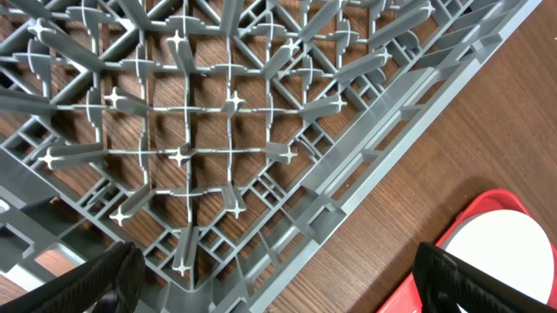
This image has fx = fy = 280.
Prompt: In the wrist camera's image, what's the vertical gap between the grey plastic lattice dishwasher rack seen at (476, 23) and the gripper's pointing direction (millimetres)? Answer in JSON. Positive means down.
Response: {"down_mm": -70}

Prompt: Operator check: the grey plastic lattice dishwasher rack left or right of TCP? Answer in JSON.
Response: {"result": "right"}

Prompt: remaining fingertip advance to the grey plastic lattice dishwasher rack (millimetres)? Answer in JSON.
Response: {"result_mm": 222}

